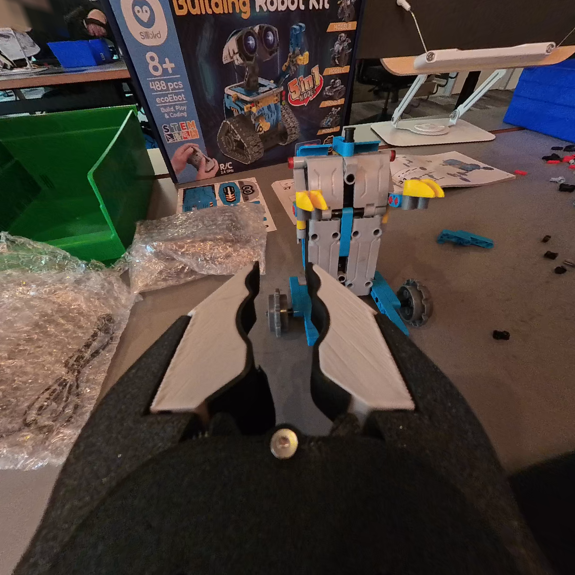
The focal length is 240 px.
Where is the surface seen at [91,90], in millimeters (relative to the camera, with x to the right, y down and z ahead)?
(-1029, -1034, 1265)

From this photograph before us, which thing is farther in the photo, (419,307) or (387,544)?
(419,307)

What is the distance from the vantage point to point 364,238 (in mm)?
186

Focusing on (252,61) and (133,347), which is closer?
(133,347)

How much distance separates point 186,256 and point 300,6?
36.0 centimetres

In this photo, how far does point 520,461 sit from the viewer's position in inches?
5.63

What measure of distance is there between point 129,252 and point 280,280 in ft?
0.48

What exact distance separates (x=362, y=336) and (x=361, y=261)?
0.12m

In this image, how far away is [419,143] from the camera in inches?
19.38

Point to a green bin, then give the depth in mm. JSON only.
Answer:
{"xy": [78, 186], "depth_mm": 424}

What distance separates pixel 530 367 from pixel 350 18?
1.554 ft

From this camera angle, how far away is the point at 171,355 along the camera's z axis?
7.6cm

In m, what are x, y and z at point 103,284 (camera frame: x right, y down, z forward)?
(-0.162, -0.003, 0.213)

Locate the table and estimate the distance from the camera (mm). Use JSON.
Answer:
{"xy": [466, 358], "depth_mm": 188}

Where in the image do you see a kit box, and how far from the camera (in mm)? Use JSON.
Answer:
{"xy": [236, 87], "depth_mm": 347}

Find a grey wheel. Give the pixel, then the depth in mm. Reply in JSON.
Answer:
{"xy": [278, 312], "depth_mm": 179}

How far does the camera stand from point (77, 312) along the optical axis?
19.5 centimetres

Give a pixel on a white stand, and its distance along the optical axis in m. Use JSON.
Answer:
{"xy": [435, 124], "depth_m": 0.557}

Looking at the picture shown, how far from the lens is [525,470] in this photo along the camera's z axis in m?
0.14

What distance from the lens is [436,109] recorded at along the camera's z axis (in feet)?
9.73

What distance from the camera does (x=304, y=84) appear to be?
377 millimetres

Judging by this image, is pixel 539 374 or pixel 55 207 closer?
pixel 539 374

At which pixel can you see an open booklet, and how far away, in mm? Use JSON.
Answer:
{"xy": [448, 169], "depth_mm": 404}
